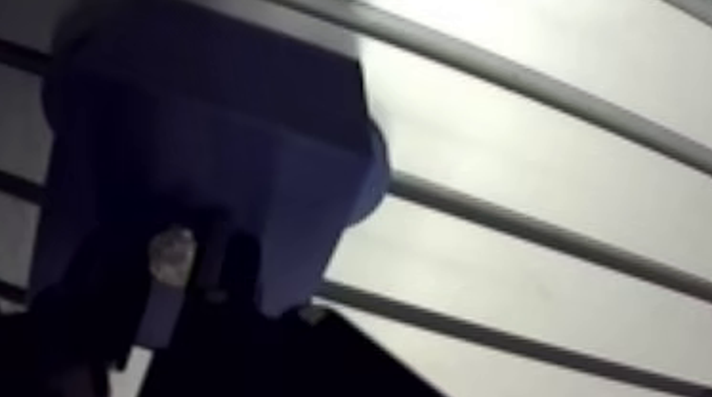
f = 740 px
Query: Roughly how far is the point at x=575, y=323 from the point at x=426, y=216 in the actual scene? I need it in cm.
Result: I'd say 8.2 centimeters.
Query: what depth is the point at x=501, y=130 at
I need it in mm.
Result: Somewhere near 245 millimeters.
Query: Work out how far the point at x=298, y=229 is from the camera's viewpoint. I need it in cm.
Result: About 17.8 centimeters.
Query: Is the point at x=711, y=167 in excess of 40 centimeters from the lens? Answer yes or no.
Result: no
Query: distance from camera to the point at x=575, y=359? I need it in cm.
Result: 30.2 centimeters.
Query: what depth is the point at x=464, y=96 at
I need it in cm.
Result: I'd estimate 23.9 centimeters.
